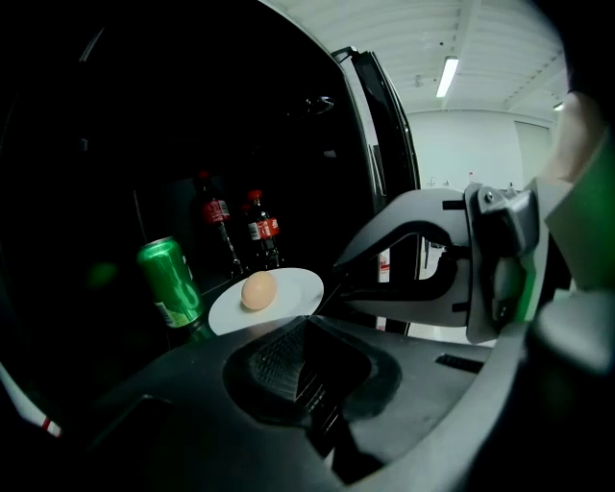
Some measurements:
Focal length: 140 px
Checking: how far is the surface at column 211, row 208 from my camera right now?
a. 26.1cm b. 53.9cm
Answer:
a
Estimate the distance from the camera to the fridge shelf seen at column 215, row 287.
a. 15.1cm b. 48.4cm c. 27.0cm d. 8.4cm
Answer:
c
is the surface at column 276, row 267 more distant from the lens than the surface at column 427, row 169
a. No b. Yes
Answer:
a
Depth estimate for the surface at column 361, row 134, please.
a. 4.3cm b. 9.2cm c. 19.4cm
Answer:
c
The surface at column 359, row 291 vs the surface at column 225, row 286, which is nearer the lens?
a. the surface at column 225, row 286 b. the surface at column 359, row 291
Answer:
b
Report the depth value at the surface at column 246, row 294.
a. 8.0cm b. 3.9cm c. 35.1cm d. 16.8cm
Answer:
d
dist the surface at column 359, row 291 to the fridge shelf seen at column 215, row 287?
a. 57.0cm b. 113.5cm c. 28.7cm
Answer:
c
